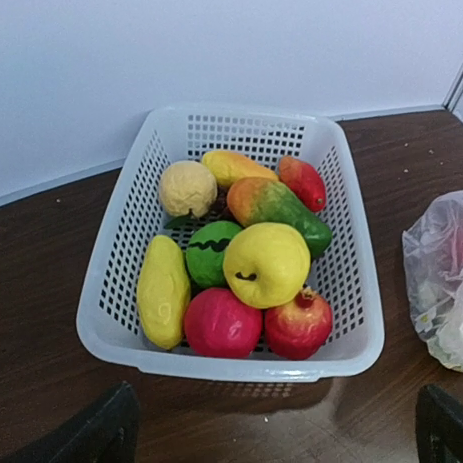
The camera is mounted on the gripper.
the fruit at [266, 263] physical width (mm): 74
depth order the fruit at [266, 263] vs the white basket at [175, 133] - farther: white basket
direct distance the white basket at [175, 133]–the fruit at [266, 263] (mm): 276
